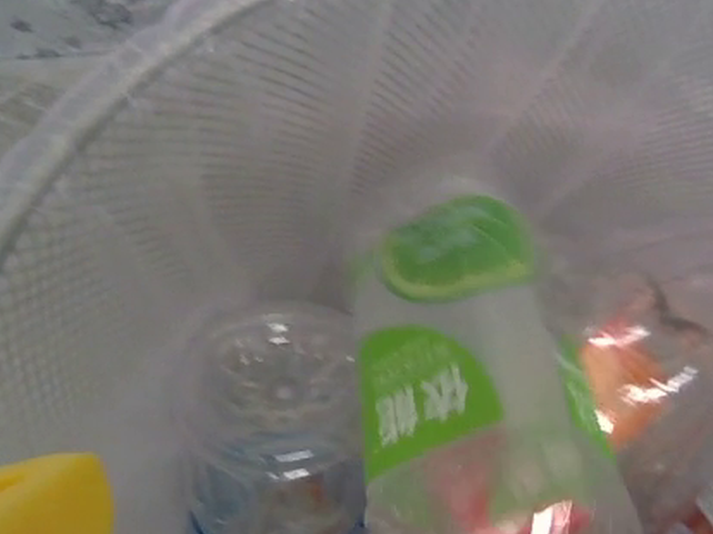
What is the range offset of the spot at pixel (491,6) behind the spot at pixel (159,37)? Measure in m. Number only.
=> 0.028
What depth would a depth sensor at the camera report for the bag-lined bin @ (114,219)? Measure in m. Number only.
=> 0.141
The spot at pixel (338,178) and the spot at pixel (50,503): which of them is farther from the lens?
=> spot at pixel (338,178)
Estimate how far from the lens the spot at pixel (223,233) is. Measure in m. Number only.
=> 0.183
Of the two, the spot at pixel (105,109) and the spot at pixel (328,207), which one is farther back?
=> spot at pixel (328,207)
